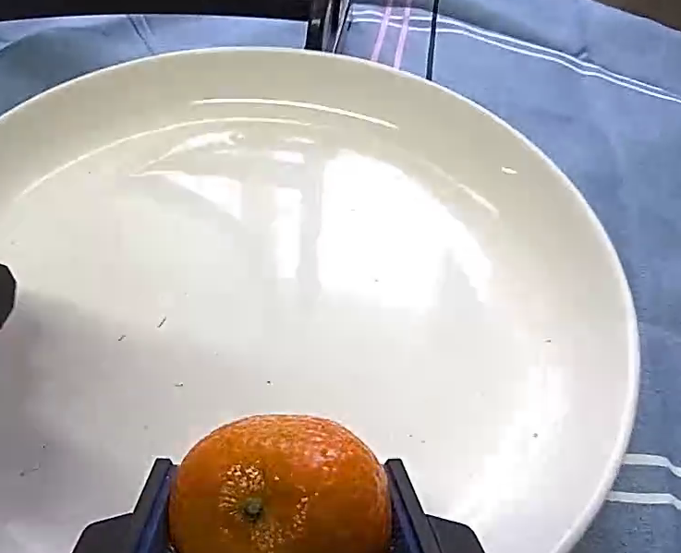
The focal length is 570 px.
I'm trying to figure out if pixel (624, 507) or pixel (382, 499) is closer to the camera. Which?
Pixel (382, 499)
I want to know how far pixel (331, 512) is from the camera.
9.1 centimetres
If you stretched a string from pixel (331, 512) straight to pixel (257, 217), how long would it be?
14.4 centimetres
Which is nearest the camera out of pixel (257, 217) and pixel (475, 41)?
Pixel (257, 217)
For this image, is pixel (140, 377) less than 40 centimetres away from the camera?
Yes
At what distance from the camera does pixel (272, 430) appear?
10.1 centimetres
How much distance lies between pixel (624, 507) and pixel (382, 499), point to point?
10.3 centimetres
